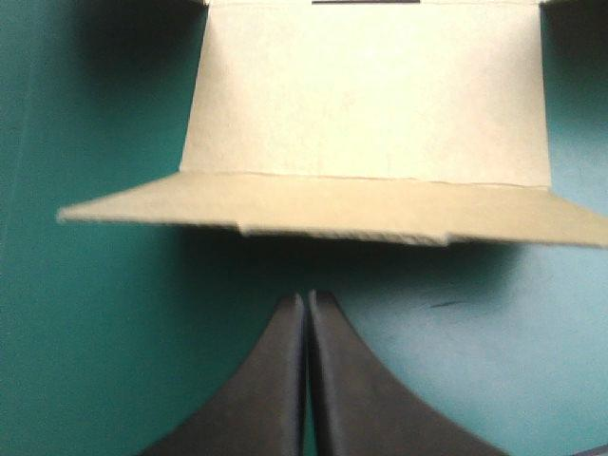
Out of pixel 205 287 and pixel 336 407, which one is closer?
pixel 336 407

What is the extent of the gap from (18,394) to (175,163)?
0.405 ft

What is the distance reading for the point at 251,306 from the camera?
206mm

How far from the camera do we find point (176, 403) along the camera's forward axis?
0.649ft

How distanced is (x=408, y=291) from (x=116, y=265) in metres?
0.133

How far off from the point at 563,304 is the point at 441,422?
0.152 metres

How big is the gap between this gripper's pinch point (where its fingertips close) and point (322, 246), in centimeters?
9.1

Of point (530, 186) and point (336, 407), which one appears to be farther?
point (530, 186)

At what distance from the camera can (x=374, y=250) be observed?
20.6cm

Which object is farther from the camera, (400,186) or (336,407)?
(400,186)

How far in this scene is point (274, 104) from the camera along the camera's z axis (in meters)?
0.234

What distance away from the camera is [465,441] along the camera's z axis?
0.060 m

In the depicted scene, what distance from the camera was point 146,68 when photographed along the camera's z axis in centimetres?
25.2

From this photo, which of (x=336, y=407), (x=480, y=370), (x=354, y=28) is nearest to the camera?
(x=336, y=407)

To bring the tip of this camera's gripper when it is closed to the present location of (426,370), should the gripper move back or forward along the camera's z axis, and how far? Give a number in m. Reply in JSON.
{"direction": "forward", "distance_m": 0.069}

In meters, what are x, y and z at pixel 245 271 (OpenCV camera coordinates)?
(-0.025, 0.030, 0.211)

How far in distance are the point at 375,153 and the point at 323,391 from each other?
15.7 centimetres

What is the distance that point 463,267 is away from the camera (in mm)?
199

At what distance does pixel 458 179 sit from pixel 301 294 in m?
0.087

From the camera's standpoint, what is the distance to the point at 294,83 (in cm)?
23.6

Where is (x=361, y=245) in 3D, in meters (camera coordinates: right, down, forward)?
(0.027, 0.018, 0.207)

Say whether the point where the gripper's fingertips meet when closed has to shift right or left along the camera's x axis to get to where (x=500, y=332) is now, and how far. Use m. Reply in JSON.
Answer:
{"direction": "right", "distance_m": 0.078}

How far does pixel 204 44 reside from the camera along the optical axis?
250mm

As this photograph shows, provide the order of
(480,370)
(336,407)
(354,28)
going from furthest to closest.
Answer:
(354,28) → (480,370) → (336,407)

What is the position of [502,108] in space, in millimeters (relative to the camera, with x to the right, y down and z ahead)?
(93, -44, 218)

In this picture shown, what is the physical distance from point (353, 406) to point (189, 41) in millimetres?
228

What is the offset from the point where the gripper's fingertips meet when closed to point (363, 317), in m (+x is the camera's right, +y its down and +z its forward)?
(0.025, 0.016, 0.078)
